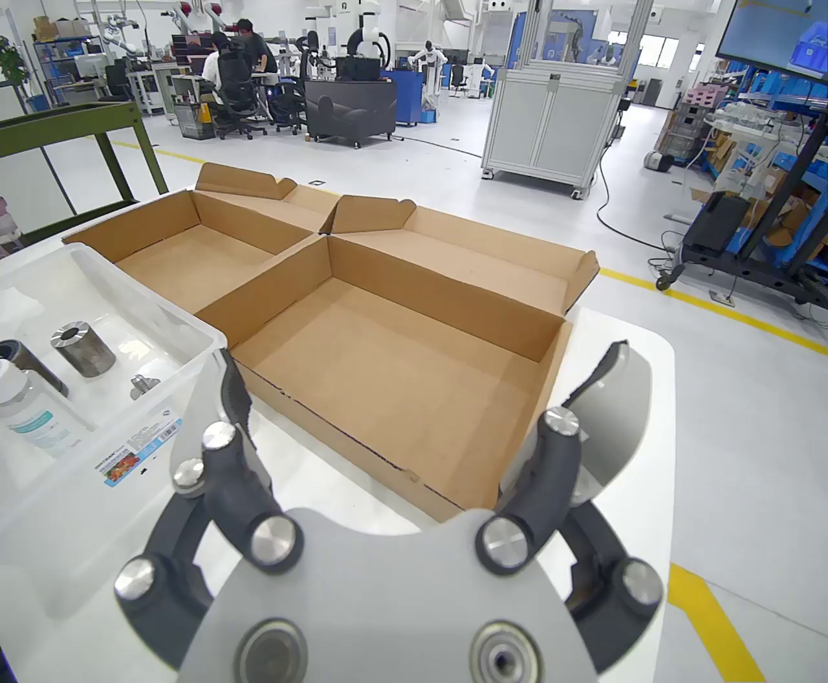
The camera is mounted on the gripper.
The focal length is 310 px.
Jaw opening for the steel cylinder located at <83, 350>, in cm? About 3.9 cm.
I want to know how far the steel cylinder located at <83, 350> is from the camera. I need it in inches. Approximately 12.0 in.
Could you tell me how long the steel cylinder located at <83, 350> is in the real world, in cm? That's around 6.3 cm.
